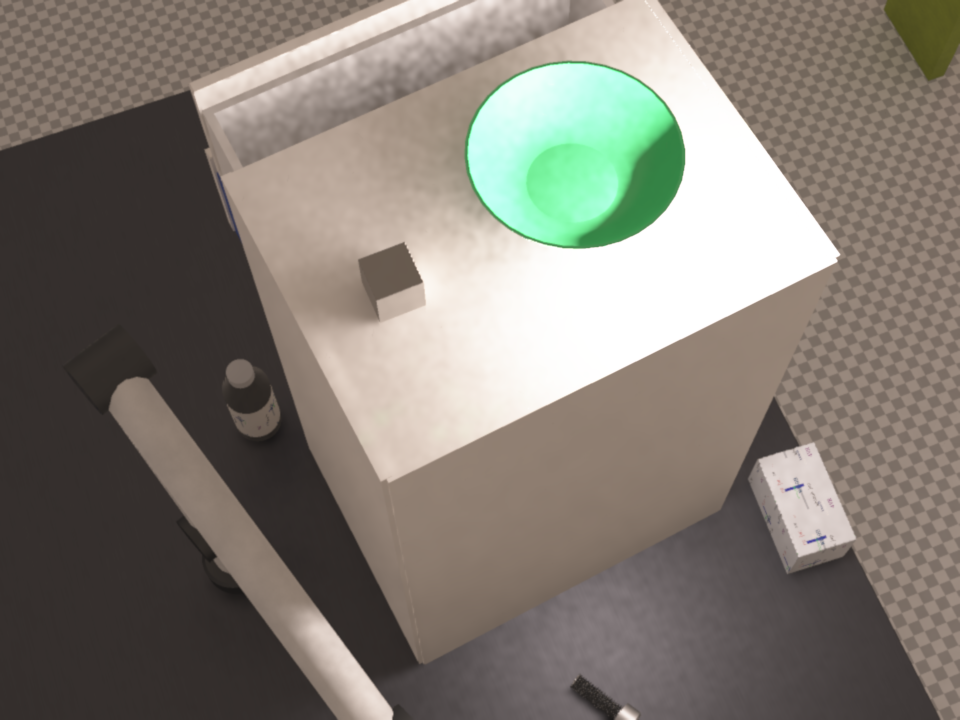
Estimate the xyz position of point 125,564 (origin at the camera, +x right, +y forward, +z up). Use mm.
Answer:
(-413, 1657, -238)

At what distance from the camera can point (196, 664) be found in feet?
5.28

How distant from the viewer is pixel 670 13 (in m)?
3.12

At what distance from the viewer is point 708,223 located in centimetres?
112.8

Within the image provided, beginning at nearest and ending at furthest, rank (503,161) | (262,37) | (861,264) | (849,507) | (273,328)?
(503,161)
(273,328)
(849,507)
(861,264)
(262,37)

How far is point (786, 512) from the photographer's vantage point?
1605 mm

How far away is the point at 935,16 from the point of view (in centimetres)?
292.0

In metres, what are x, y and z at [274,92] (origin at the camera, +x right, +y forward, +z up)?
(-0.178, 1.235, 0.232)

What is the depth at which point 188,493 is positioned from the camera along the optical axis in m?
1.26

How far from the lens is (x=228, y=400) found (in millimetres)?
1625

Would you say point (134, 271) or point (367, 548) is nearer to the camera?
point (367, 548)

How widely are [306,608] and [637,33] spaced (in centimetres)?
58.0

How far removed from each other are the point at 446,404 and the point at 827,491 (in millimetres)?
701

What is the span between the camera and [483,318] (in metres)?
1.09

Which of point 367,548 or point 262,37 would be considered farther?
point 262,37

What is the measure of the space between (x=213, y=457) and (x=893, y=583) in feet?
4.66

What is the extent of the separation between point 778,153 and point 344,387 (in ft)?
6.83
